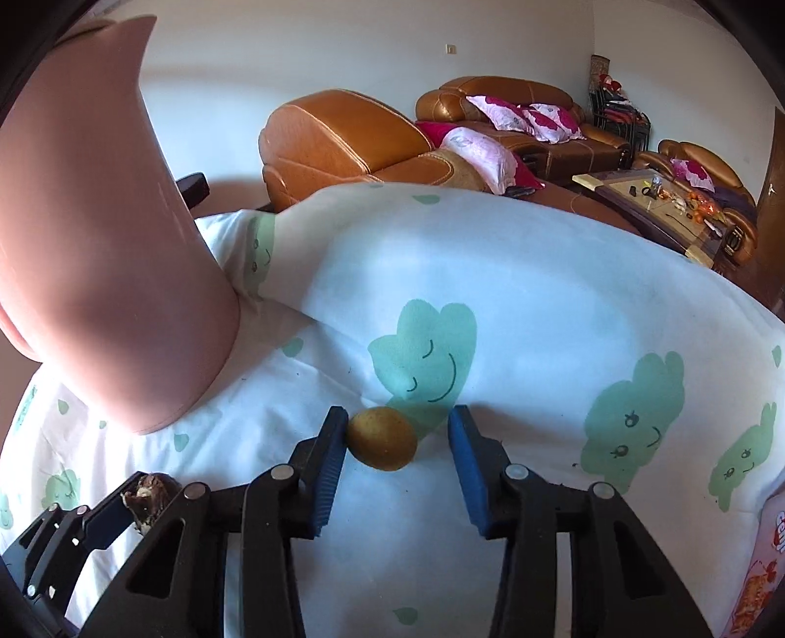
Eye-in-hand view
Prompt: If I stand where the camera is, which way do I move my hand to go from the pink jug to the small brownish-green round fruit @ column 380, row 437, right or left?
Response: right

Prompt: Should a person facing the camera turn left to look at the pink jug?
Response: no

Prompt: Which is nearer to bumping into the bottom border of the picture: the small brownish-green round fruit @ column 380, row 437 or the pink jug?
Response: the small brownish-green round fruit

